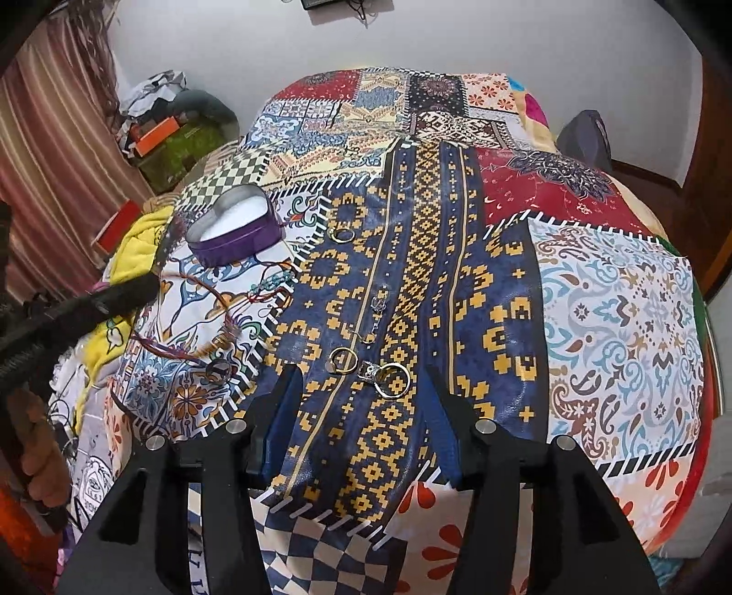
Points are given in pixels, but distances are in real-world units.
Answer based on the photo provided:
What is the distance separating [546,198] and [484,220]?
5.3 centimetres

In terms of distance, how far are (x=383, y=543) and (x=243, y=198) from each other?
325mm

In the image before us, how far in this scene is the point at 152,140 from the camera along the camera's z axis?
106.1 cm

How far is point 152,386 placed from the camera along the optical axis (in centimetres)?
18.2

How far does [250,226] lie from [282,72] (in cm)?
151.3

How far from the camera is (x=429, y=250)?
0.692 ft

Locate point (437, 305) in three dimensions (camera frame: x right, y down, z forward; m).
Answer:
(0.046, 0.002, 0.158)

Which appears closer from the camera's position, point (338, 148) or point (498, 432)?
point (498, 432)

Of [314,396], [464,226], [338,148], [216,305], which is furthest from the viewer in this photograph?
[338,148]

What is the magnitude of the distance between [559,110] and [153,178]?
2385 mm

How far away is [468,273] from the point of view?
0.157 m

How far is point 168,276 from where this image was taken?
258 mm

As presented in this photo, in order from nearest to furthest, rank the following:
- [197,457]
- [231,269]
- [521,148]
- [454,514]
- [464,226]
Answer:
[197,457] → [454,514] → [464,226] → [231,269] → [521,148]

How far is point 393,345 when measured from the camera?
168 millimetres

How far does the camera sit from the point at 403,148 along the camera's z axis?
28.4 cm

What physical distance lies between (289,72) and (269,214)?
148.5 cm

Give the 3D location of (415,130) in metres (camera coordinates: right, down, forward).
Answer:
(0.119, -0.352, 0.495)

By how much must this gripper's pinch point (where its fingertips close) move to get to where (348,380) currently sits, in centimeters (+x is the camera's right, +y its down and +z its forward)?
(-0.6, 1.1, 3.9)

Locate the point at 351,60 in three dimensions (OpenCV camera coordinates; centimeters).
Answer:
(-3.0, -121.5, 103.4)

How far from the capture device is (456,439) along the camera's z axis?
7.1 centimetres

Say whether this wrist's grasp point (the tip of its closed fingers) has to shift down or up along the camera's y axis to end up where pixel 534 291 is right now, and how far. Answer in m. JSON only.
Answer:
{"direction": "up", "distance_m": 0.042}

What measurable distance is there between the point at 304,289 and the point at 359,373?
0.082 meters

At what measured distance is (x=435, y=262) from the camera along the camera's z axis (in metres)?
0.196

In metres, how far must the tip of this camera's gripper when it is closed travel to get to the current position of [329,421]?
0.035

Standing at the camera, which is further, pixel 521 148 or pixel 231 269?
pixel 521 148

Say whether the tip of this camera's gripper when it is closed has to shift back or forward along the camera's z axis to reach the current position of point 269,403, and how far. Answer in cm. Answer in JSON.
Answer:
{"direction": "back", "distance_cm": 4.2}

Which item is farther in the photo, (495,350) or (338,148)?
(338,148)
